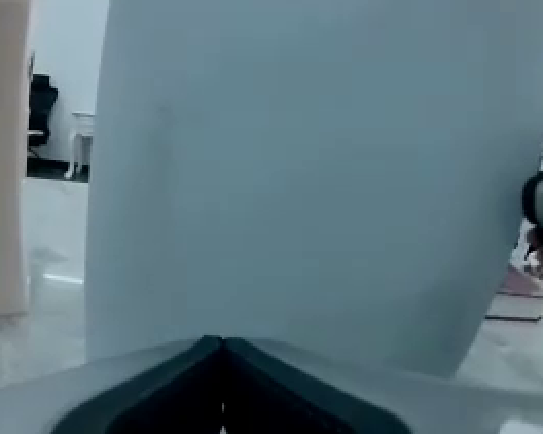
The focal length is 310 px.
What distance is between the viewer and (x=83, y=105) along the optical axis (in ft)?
9.955

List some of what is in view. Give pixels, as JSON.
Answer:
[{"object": "white box", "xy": [301, 138]}]

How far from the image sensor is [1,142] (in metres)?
0.187

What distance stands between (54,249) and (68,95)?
3.559 meters

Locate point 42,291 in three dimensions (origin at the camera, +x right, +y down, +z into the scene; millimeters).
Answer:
(-264, 94, 303)

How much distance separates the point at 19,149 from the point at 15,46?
0.280ft

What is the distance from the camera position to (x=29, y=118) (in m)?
2.735

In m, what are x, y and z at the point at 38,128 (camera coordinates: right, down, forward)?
(-2.595, -0.959, 2.780)

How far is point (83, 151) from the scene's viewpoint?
3173 millimetres

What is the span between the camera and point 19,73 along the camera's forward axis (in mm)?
178

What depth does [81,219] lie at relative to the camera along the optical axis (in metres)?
0.500

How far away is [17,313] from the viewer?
244mm

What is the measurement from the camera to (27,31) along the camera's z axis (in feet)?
0.559
